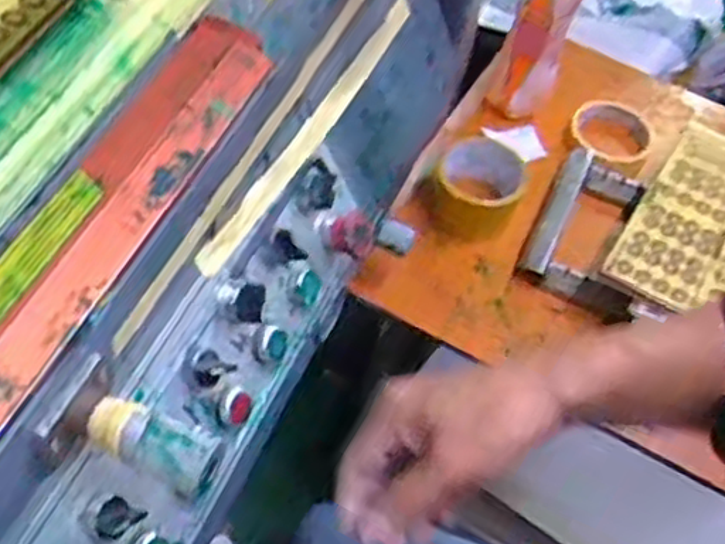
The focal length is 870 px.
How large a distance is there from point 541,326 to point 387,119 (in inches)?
9.48

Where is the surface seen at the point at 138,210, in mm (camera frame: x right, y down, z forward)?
(-116, -32, 450)

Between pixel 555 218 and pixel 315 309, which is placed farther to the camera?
pixel 555 218

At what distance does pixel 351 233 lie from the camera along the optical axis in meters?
0.686

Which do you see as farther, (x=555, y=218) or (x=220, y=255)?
(x=555, y=218)

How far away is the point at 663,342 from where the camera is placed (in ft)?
1.433

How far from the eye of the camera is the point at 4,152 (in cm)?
44.5

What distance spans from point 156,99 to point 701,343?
0.316 m

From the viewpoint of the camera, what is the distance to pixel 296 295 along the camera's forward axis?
66.8cm

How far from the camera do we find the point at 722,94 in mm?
1111

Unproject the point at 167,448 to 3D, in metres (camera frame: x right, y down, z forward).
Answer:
(-0.103, 0.093, 0.452)

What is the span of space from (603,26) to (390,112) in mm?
431

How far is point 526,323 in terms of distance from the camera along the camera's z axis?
0.827 m

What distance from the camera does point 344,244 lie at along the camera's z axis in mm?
683

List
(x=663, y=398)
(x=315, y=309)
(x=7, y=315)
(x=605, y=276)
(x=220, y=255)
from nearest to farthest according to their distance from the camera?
(x=7, y=315) → (x=663, y=398) → (x=220, y=255) → (x=315, y=309) → (x=605, y=276)

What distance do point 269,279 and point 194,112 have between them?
7.11 inches

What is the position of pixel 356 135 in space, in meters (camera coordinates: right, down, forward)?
(-0.006, -0.116, 0.755)

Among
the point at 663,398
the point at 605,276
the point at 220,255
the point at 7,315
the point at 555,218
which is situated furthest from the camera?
the point at 555,218

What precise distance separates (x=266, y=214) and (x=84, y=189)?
20.8 cm

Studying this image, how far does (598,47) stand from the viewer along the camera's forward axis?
1.058 metres

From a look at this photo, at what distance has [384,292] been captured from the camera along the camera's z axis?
32.35 inches

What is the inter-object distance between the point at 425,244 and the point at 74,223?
48.6 centimetres

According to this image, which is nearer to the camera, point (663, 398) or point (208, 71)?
point (663, 398)
